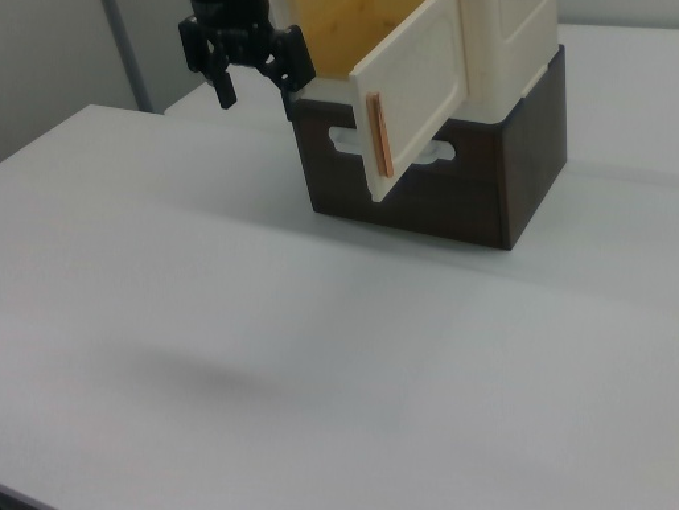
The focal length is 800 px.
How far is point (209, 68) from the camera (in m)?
0.867
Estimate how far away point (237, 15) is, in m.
0.782
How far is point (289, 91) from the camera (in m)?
0.837
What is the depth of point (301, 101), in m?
0.852
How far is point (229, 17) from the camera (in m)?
0.782
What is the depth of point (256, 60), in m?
0.818
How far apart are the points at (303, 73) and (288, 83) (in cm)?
1.9
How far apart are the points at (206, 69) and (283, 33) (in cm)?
13.1
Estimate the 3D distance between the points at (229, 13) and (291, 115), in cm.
12.7
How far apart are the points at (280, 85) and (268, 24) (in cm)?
6.3
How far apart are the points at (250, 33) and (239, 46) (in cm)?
1.8
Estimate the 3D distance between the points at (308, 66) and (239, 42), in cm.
7.3
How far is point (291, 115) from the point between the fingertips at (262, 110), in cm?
5.1
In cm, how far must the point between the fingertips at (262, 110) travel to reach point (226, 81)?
5.2
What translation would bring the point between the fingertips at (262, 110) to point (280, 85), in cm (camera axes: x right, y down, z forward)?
2.9, -2.0, -5.6
